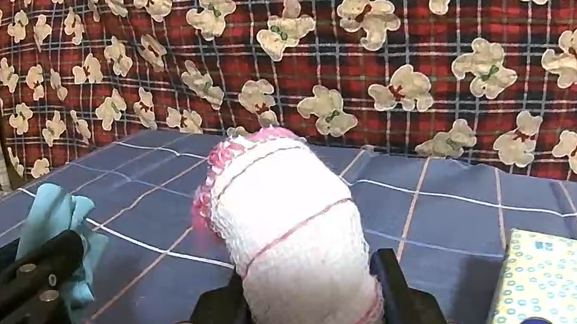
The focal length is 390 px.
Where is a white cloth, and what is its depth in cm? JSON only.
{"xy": [294, 238], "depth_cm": 9.2}
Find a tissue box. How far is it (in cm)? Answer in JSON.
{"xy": [565, 292], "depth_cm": 16.2}
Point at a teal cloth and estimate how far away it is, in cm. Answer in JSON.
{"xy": [57, 210], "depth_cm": 14.9}
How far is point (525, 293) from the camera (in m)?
0.168
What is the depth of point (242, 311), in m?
0.089
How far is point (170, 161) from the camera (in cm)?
47.6
